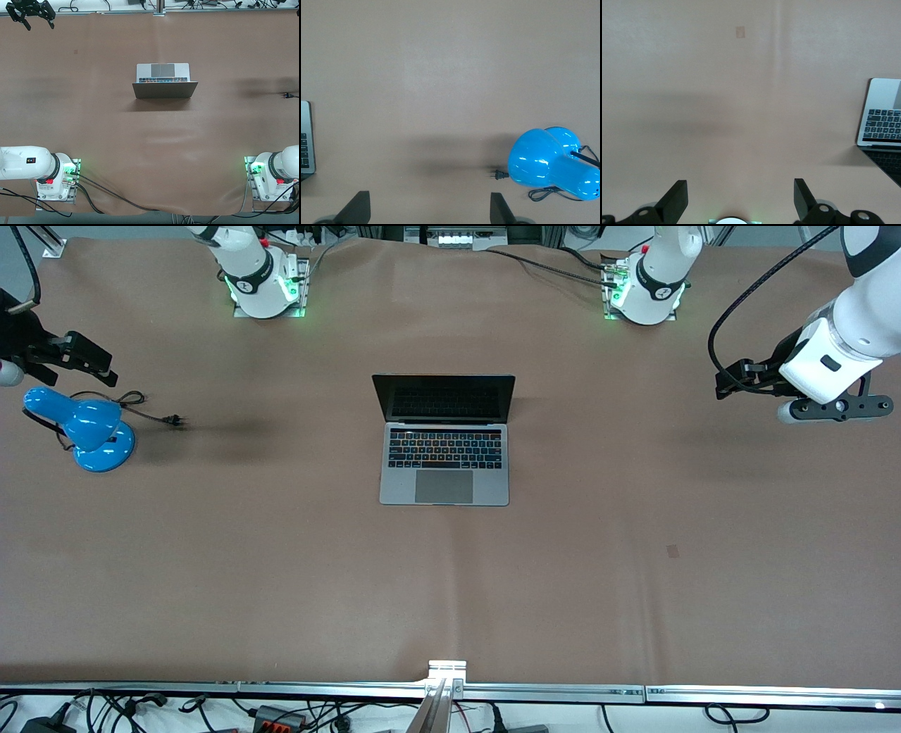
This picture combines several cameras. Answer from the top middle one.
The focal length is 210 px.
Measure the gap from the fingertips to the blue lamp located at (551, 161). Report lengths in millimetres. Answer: roughly 254 mm
